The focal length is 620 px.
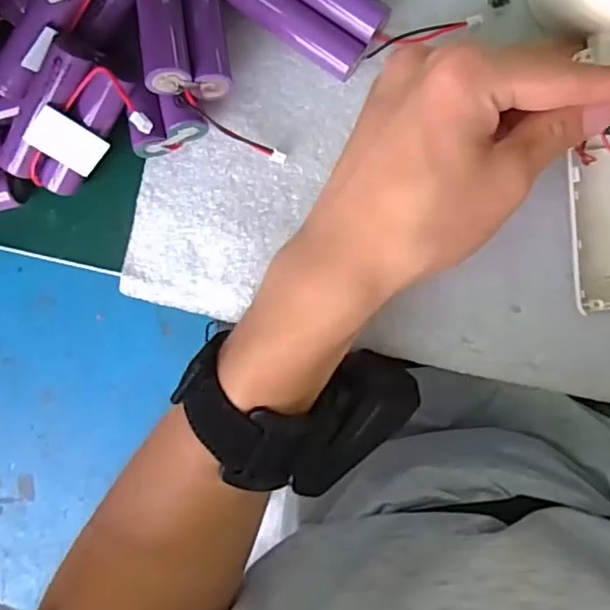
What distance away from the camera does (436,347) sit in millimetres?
270

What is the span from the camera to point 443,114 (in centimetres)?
19.7

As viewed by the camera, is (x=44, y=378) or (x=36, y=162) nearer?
(x=36, y=162)

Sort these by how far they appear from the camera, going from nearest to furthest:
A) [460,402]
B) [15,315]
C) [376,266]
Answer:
[376,266], [460,402], [15,315]

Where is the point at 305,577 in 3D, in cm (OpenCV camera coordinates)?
(0.0, 11.9, 29.6)

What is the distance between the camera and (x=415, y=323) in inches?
10.66

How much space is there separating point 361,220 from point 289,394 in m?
0.071

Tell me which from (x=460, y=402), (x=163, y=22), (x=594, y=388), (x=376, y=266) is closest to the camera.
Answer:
(x=376, y=266)

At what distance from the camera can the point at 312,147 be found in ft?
0.882

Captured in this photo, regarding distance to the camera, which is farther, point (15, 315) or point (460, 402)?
point (15, 315)

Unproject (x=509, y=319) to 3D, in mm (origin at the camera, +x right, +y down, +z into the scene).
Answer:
(88, 5, 267)

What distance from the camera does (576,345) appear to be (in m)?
0.265

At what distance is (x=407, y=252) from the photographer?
20.7 centimetres

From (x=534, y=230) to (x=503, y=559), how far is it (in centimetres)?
13.1

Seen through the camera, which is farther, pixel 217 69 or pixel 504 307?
pixel 504 307

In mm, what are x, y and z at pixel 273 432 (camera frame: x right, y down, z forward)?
(-12, 46, 239)

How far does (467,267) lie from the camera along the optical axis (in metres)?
0.266

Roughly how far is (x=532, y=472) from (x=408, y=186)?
0.722ft

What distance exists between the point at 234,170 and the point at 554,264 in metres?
0.145

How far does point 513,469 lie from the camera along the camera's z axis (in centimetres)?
35.5

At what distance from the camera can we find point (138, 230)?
0.284 meters

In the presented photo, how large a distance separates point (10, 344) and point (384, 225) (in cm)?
105.4

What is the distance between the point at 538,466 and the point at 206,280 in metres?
0.220
